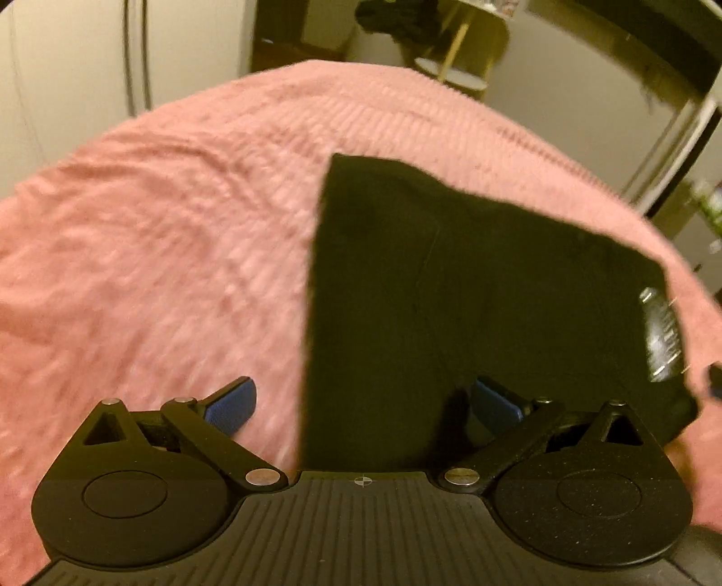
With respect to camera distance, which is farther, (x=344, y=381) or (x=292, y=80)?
(x=292, y=80)

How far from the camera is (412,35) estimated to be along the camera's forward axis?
1272mm

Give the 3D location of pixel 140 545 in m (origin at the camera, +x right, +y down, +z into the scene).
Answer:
(-0.037, 0.041, 0.036)

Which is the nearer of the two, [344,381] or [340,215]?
[344,381]

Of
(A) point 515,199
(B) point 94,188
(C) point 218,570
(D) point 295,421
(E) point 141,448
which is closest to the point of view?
(C) point 218,570

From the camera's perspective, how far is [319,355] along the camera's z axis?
18.9 cm

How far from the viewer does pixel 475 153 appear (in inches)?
15.11

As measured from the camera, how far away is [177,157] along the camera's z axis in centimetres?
26.1

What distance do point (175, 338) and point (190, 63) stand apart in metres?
1.172

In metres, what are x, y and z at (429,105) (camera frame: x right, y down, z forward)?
(0.099, -0.294, 0.439)

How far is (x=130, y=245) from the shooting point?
19.9 centimetres

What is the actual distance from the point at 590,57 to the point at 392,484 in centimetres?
196.8

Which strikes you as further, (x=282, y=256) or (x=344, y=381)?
(x=282, y=256)

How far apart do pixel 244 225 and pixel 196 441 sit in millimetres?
193

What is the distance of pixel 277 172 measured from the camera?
278mm

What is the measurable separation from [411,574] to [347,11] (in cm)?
238.5

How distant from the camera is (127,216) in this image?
0.213 metres

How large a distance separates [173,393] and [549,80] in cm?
196.8

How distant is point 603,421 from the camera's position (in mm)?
73

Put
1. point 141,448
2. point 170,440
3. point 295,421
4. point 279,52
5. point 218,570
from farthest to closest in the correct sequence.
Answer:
point 279,52 > point 295,421 > point 170,440 > point 141,448 > point 218,570

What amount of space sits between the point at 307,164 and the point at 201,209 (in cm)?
11.1

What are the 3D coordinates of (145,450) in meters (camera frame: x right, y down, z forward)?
(-0.050, 0.034, 0.061)

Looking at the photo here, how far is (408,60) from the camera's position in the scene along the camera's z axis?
142.4cm
